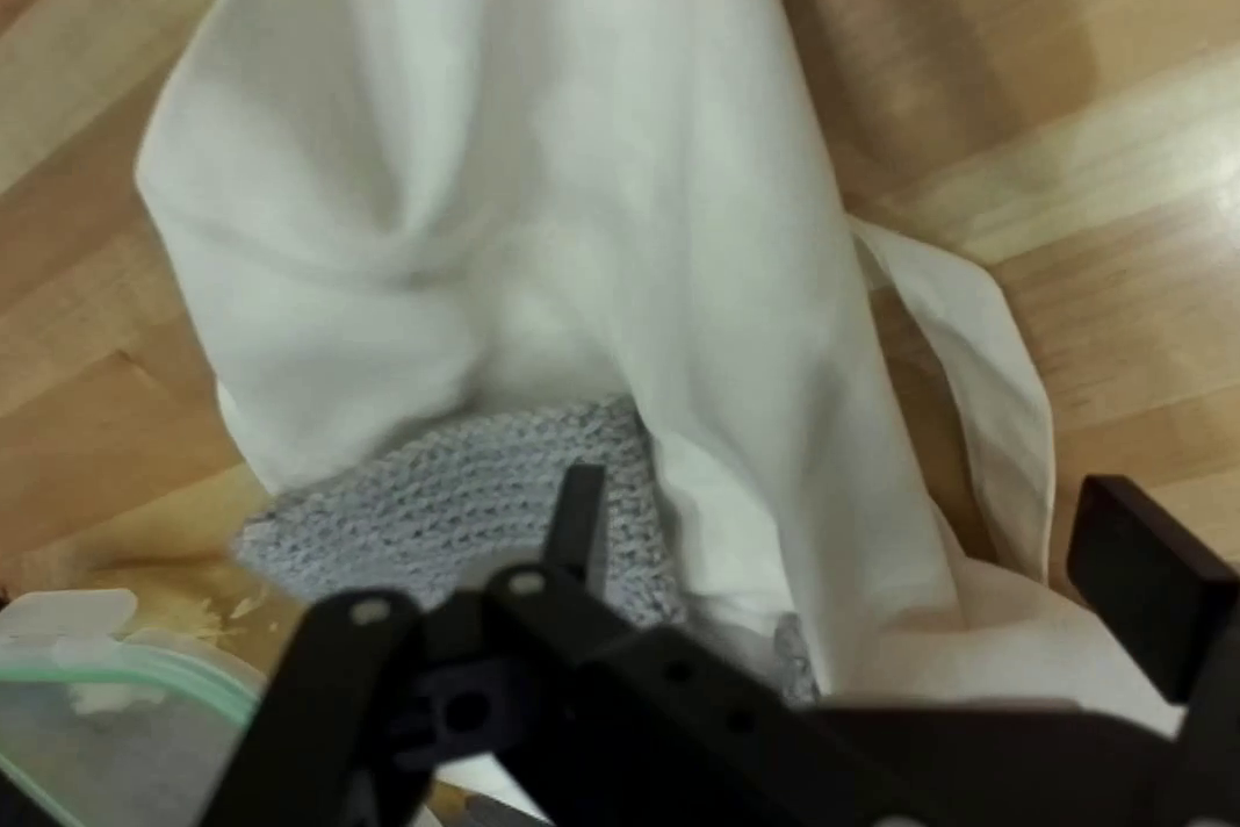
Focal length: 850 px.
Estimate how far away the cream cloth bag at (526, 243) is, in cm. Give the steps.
Real size ≈ 22.2 cm
Edges: (156, 107), (1052, 436)
Size in the image = √((1052 - 156)² + (436 - 107)²) = 954 px
Depth = focal length · real size / size in the image = 850 · 22.2 / 954 = 19.8 cm
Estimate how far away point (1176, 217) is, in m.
0.186
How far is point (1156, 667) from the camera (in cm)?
13.3
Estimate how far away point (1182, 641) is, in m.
0.128
